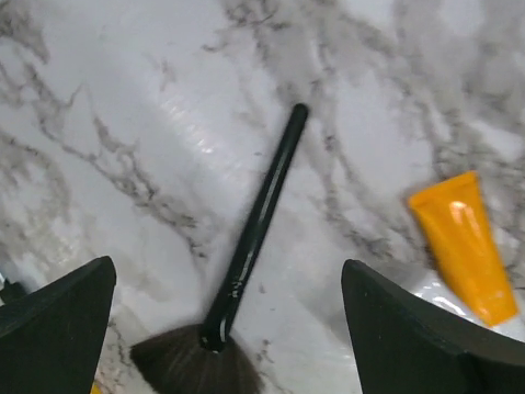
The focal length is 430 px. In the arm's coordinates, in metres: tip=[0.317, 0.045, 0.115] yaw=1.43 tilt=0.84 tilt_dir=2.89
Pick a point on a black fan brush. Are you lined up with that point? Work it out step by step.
Black fan brush: at (241, 276)
Where the gripper would land if lowered vertically: (213, 239)
Offset right in the image ≈ 0.015 m
Offset up in the image ≈ -0.021 m
Image right, in the arm's axes = (cos(yaw), sin(yaw)) = (cos(1.43), sin(1.43)) = (0.140, 0.990)
Image up, in the arm's axes = (-sin(yaw), cos(yaw)) = (-0.990, 0.140)
Move = offset right × image right + offset up × image up = 0.015 × (0.140, 0.990) + (-0.021) × (-0.990, 0.140) = (0.023, 0.012) m
New position = tip + move = (0.317, 0.045) + (0.023, 0.012) = (0.340, 0.057) m
Length of the move = √(0.023² + 0.012²) = 0.026 m
Lined up (within 0.02 m)? 0.026 ≥ 0.02, so no
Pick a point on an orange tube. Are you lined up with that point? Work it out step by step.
Orange tube: at (463, 245)
Where the gripper would land if lowered vertically: (213, 239)
Offset right in the image ≈ 0.147 m
Offset up in the image ≈ -0.004 m
Image right, in the arm's axes = (cos(yaw), sin(yaw)) = (cos(1.43), sin(1.43)) = (0.140, 0.990)
Image up, in the arm's axes = (-sin(yaw), cos(yaw)) = (-0.990, 0.140)
Move = offset right × image right + offset up × image up = 0.147 × (0.140, 0.990) + (-0.004) × (-0.990, 0.140) = (0.025, 0.145) m
New position = tip + move = (0.317, 0.045) + (0.025, 0.145) = (0.342, 0.190) m
Length of the move = √(0.025² + 0.145²) = 0.147 m
Lined up (within 0.02 m)? 0.147 ≥ 0.02, so no
